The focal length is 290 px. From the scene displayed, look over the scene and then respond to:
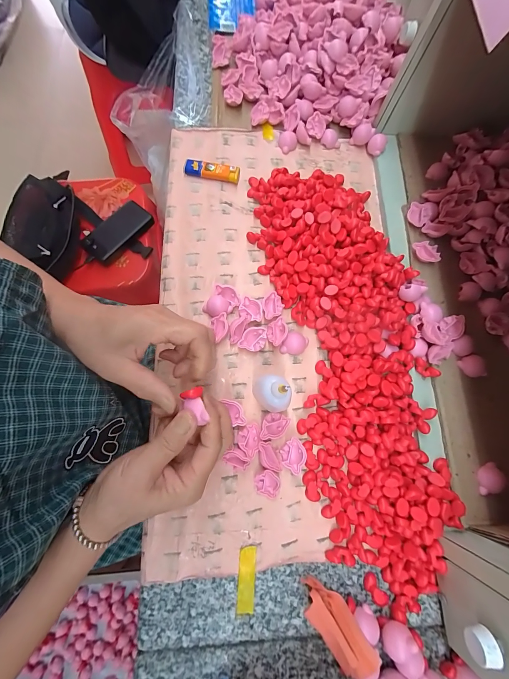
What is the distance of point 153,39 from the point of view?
0.722m

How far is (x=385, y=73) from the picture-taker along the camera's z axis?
0.461 meters

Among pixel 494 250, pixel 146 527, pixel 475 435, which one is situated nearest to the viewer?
pixel 146 527

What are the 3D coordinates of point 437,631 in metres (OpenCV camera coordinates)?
(0.203, 0.323, 0.315)

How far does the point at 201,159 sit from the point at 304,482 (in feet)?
1.505

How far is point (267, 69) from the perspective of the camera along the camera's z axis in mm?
456

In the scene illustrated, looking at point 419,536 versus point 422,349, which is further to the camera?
point 422,349

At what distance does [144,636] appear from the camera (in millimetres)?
283

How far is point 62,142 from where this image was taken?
1696mm

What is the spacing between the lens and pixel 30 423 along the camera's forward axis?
0.681ft

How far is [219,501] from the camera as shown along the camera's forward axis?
1.025ft

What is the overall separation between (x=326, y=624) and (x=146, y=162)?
2.965 ft

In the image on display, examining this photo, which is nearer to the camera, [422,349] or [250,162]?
[422,349]

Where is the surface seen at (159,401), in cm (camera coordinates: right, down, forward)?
(-8.0, 5.2, 24.0)

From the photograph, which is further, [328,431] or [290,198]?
[290,198]

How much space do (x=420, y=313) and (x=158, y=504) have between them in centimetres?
35.8

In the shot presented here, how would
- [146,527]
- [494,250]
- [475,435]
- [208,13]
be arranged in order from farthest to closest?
[208,13] → [494,250] → [475,435] → [146,527]

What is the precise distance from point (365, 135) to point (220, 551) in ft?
1.972

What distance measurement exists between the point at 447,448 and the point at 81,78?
250.0cm

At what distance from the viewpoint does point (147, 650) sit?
0.282m

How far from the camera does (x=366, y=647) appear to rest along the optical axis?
0.273 m

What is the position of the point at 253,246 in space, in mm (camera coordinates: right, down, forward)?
(-1, -129, 395)

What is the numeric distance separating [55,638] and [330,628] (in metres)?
1.061
